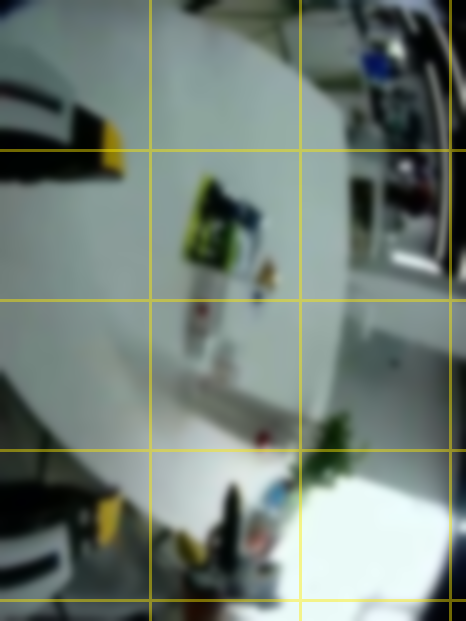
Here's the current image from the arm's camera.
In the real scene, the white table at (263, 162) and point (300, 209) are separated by 18.5 cm, point to point.
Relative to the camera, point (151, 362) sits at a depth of 28.7 cm.
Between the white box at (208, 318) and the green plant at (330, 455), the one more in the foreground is the white box.
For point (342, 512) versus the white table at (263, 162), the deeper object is point (342, 512).
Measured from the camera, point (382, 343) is 330.2 cm away.
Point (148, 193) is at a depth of 23.5 cm.
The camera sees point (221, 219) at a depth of 32.8 cm.
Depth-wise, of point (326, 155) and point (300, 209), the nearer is point (300, 209).
